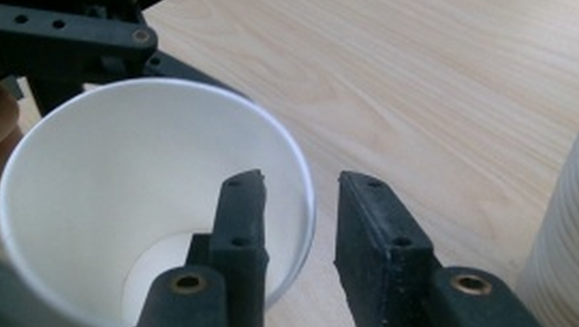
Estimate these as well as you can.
measured depth of the point at <58, 229> (metres) = 0.097
depth at the point at <259, 60> (metres) = 0.354
the point at <334, 120> vs the point at <167, 127> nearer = point at <167, 127>
d(the point at <112, 195>, the point at <58, 229>) (metres) = 0.023
